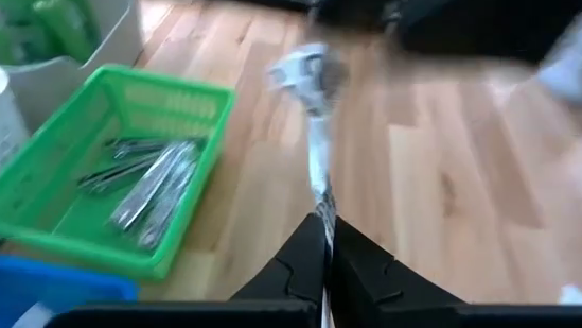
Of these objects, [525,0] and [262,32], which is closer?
[525,0]

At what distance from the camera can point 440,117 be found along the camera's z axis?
1.236 ft

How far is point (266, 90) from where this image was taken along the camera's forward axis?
0.37 metres

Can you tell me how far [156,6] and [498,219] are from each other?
477 mm

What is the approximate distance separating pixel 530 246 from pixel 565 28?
234 millimetres

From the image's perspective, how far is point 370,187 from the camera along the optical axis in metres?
0.30

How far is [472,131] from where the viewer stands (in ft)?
1.21

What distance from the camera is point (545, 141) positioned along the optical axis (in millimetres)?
370

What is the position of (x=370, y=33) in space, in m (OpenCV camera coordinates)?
(0.111, -0.182, 0.486)

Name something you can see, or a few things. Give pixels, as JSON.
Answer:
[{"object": "thin clear packet", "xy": [316, 120]}]

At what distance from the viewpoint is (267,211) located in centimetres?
27.2

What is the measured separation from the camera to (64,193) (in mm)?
243

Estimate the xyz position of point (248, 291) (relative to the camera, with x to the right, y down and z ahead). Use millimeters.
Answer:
(-8, 23, 61)

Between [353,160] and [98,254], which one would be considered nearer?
[98,254]

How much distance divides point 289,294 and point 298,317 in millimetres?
27

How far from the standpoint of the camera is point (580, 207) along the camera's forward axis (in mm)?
312

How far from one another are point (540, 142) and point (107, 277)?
16.51 inches

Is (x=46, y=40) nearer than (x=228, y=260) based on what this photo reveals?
No
